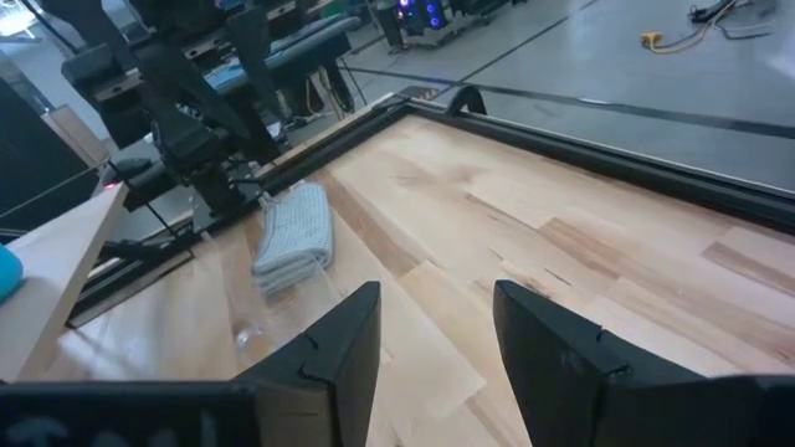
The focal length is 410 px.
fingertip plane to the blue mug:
23.3 centimeters.
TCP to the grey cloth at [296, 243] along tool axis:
35.3 centimeters.
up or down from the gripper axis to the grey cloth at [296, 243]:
Down.
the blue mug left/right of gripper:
Left.
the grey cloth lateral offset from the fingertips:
Left: 13.5 centimeters.
